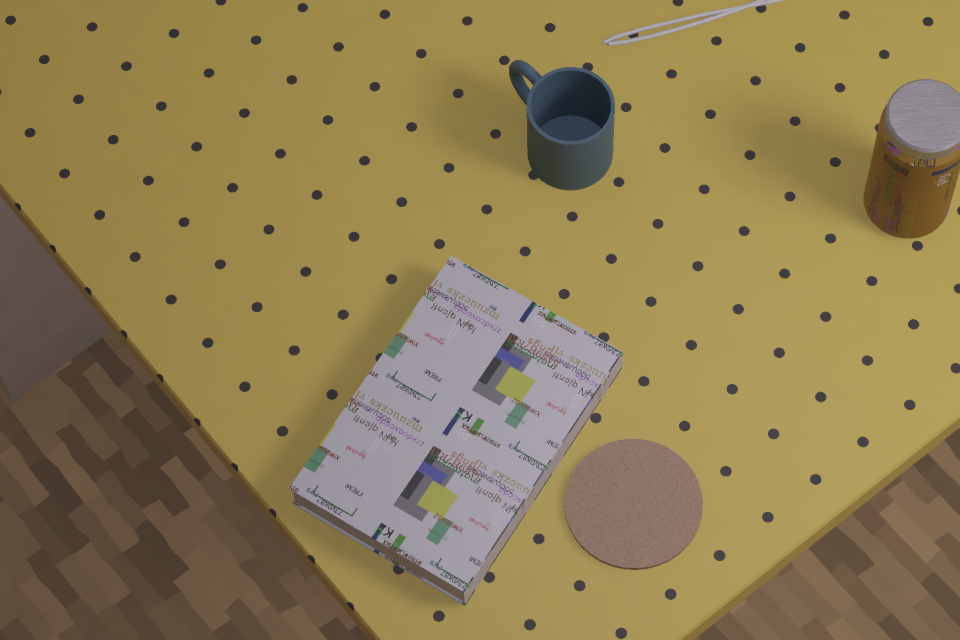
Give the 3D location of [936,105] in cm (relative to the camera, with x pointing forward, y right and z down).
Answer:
(207.0, 33.2, -15.6)

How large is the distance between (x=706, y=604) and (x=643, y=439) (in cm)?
13.5

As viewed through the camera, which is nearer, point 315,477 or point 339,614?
point 315,477

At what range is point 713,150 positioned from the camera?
2221 millimetres

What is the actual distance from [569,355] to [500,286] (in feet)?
0.252

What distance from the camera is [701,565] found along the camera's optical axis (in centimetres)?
207.9

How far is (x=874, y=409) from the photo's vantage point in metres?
2.127

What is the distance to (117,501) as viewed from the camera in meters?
2.975

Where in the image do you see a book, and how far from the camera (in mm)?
(457, 429), 2095 mm

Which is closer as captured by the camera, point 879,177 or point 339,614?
point 879,177

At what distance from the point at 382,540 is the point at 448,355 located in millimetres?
153

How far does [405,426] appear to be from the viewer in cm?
209.7

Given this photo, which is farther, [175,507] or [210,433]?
[175,507]

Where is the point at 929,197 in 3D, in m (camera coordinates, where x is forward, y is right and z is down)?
(2.117, 0.335, -0.091)

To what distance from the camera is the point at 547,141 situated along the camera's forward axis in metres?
2.147

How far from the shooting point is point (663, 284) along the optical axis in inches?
85.60

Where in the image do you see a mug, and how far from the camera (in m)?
[566, 124], 2.229 m

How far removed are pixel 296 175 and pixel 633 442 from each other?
0.345 m

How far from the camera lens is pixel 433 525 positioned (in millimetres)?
2065
